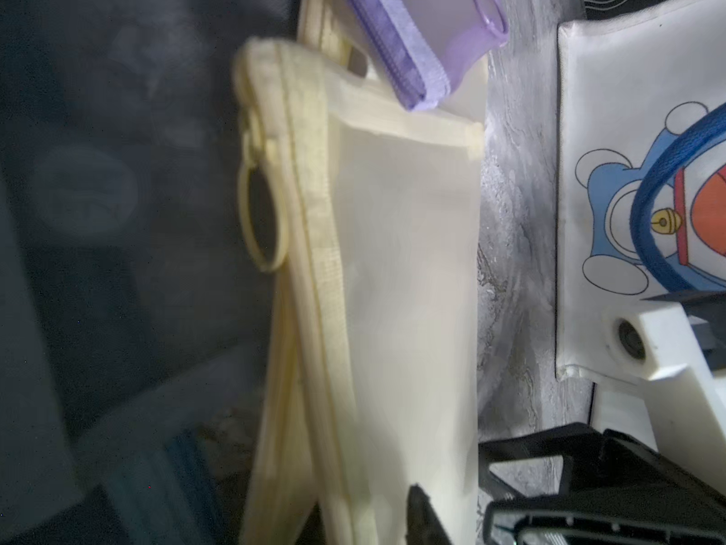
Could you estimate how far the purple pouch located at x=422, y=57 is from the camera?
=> 7 centimeters
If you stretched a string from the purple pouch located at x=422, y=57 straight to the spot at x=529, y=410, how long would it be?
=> 28 centimeters
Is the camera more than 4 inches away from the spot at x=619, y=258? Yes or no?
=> yes
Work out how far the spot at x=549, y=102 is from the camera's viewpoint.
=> 20 centimeters
